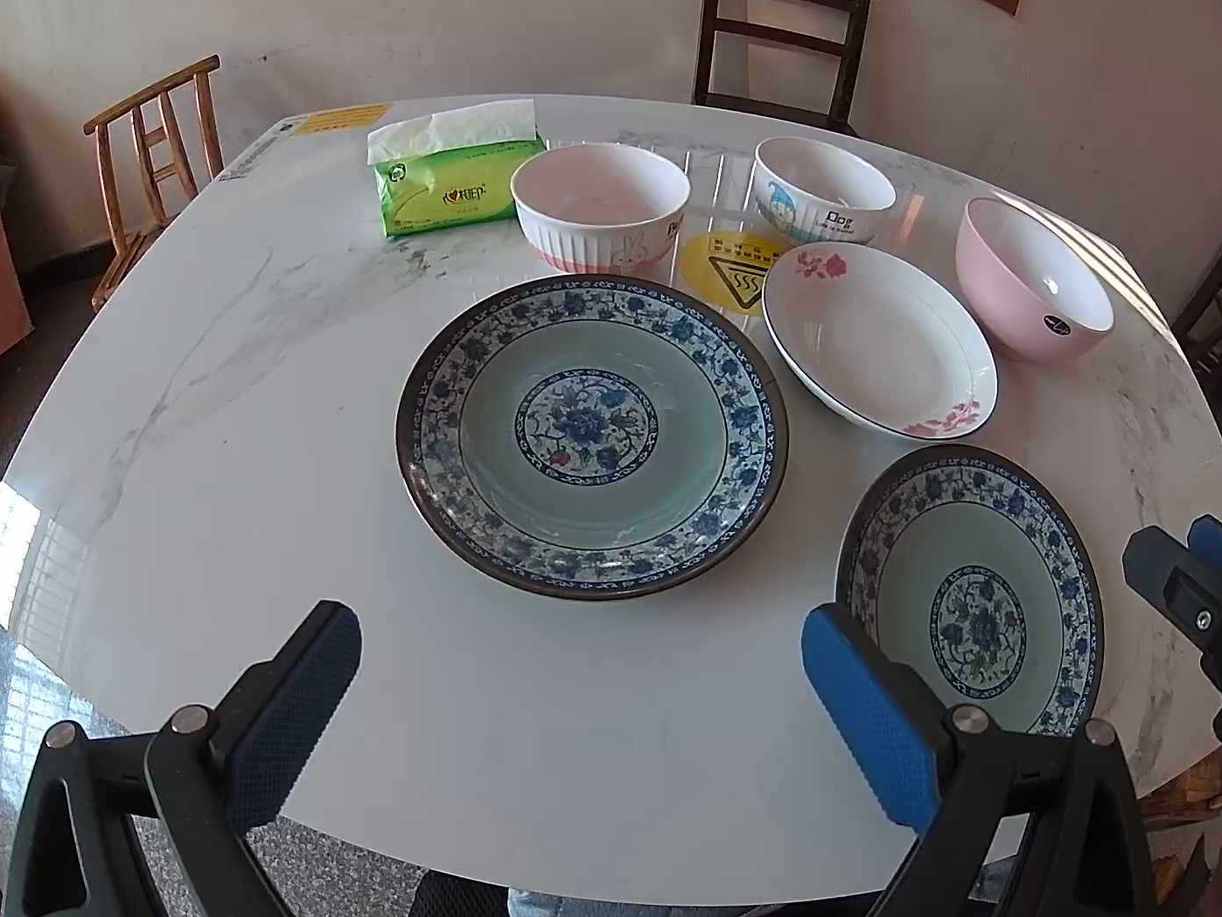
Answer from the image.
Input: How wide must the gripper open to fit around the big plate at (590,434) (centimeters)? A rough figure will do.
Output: Roughly 19 cm.
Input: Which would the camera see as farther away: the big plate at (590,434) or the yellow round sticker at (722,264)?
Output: The yellow round sticker, it's more distant.
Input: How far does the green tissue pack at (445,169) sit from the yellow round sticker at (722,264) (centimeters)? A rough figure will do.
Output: It's about 21 cm.
